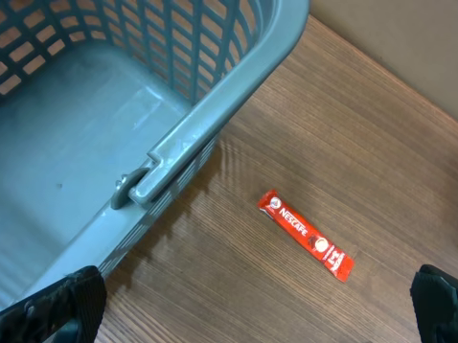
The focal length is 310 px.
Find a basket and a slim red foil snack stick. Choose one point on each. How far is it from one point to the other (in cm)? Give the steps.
Basket: at (103, 82), depth ≈ 41.5 cm
Slim red foil snack stick: at (337, 262), depth ≈ 42.2 cm
Gap across the image ≈ 39.8 cm
Depth gap = 42.2 - 41.5 = 0.7 cm
Straight-line distance = sqrt(gap across the image^2 + depth gap^2) = sqrt(39.8^2 + 0.7^2) = 39.8 cm
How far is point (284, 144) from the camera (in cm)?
46.0
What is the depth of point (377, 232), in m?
0.448
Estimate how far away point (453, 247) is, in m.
0.460
